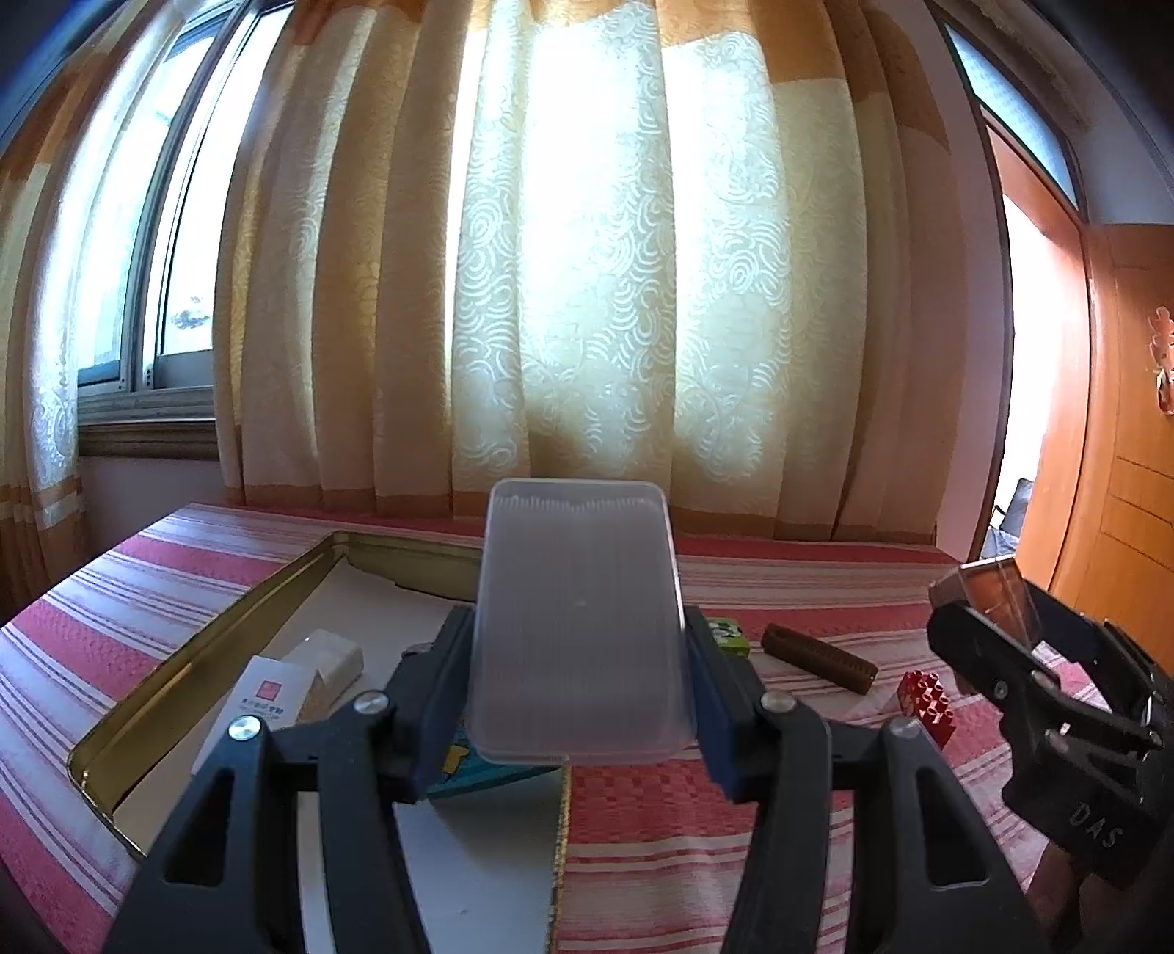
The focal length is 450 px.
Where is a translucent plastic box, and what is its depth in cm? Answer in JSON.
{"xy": [580, 616], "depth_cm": 10.6}
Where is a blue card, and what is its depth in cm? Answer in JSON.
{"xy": [469, 770], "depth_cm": 14.7}
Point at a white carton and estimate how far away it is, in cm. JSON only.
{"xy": [293, 682], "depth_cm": 16.4}
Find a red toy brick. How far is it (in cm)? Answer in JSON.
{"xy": [928, 697], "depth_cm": 21.3}
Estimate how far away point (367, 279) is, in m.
0.401
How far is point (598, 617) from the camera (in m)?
0.106
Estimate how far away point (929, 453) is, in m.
0.530
